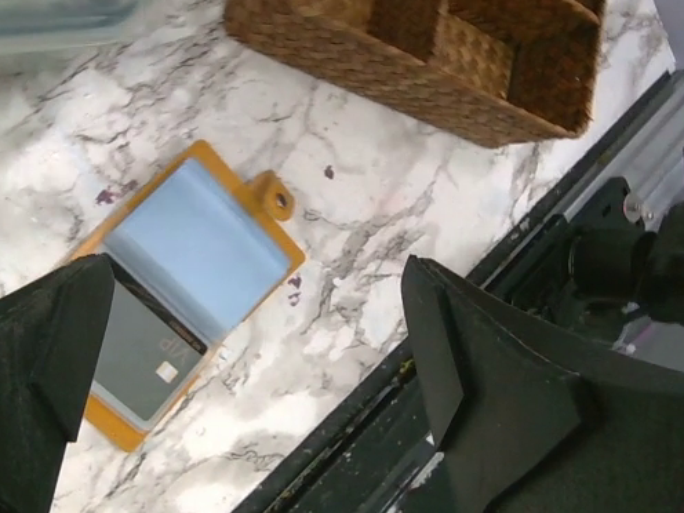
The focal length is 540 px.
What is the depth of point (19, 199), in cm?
28.8
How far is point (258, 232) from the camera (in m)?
0.328
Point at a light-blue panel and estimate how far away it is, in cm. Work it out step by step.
Pixel: (196, 251)
Edge pixels: (147, 199), (252, 307)
Span in pixels = √((252 − 147)² + (307 − 199)²) = 151 px
Real span ≈ 9.1 cm
Distance = focal length × real span ÷ span in pixels = 540 × 9.1 ÷ 151 = 32.5 cm
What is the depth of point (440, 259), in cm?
42.7
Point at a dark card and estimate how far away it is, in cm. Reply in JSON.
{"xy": [145, 357], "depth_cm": 30.6}
